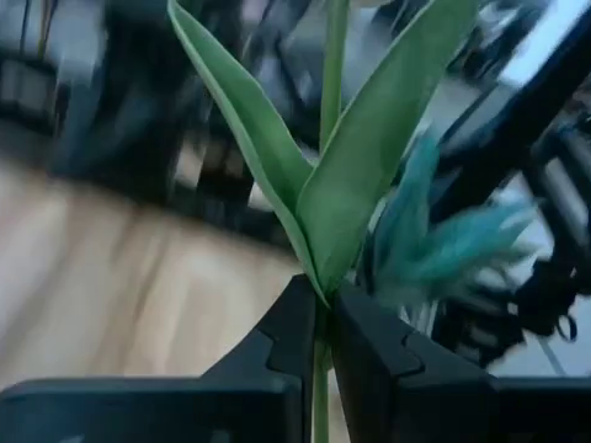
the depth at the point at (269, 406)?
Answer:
3.5 centimetres.
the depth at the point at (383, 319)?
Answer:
7.9 centimetres.
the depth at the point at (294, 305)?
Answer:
8.4 centimetres.
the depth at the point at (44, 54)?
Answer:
25.7 centimetres.
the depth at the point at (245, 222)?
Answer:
50.1 centimetres.
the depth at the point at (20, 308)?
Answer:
31.7 centimetres.
